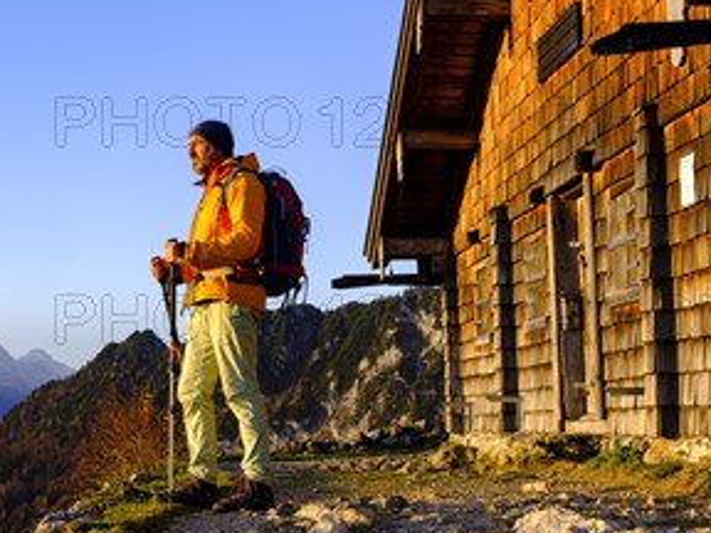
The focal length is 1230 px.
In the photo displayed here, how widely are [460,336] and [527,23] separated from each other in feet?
18.2

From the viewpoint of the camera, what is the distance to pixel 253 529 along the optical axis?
267 inches

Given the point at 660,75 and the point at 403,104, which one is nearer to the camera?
the point at 660,75

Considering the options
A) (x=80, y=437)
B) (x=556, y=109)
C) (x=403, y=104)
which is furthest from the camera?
(x=80, y=437)

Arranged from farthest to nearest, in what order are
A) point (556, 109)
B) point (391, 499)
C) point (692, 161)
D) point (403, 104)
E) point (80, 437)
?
1. point (80, 437)
2. point (403, 104)
3. point (556, 109)
4. point (692, 161)
5. point (391, 499)

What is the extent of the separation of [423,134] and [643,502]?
29.3 ft

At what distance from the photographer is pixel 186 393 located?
7.76 m

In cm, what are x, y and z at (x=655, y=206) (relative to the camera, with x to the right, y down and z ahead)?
(256, -52, 1068)

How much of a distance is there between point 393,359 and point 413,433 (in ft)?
54.7

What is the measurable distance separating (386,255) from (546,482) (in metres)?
8.80

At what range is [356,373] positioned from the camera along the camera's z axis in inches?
1482

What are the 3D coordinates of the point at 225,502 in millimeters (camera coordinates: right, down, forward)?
(-811, 1474, 7703)

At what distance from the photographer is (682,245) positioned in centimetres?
1040

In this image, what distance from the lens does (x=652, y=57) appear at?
427 inches

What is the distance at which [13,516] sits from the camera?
32526 mm

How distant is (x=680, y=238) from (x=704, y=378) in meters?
1.20

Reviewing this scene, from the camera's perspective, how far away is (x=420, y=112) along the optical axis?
1688 centimetres

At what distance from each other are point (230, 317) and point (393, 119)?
9676mm

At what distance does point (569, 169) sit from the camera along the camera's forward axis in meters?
12.8

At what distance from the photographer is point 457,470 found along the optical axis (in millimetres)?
13282

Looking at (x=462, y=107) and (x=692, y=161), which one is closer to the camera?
(x=692, y=161)

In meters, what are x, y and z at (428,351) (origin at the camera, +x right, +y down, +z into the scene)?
(2.15, 2.52, 36.77)

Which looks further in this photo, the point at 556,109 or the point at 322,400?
the point at 322,400
